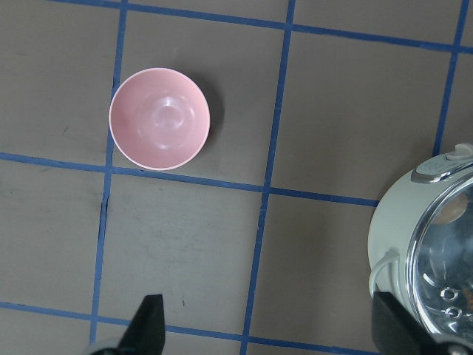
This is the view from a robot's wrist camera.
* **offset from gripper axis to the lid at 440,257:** 27.0 centimeters right and 8.5 centimeters down
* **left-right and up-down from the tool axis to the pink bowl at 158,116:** 13.0 centimeters left and 11.2 centimeters up
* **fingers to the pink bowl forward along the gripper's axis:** 35.5 centimeters
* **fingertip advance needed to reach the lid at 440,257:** 30.9 centimeters
